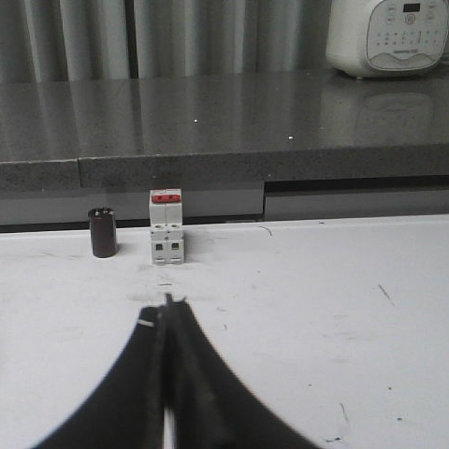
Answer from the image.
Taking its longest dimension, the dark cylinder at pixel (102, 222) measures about six centimetres.
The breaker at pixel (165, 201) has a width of three centimetres.
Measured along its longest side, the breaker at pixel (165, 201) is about eight centimetres.
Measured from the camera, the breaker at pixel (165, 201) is fifty centimetres away.
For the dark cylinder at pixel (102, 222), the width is three centimetres.
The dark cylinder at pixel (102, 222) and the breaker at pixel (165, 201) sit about eight centimetres from each other.
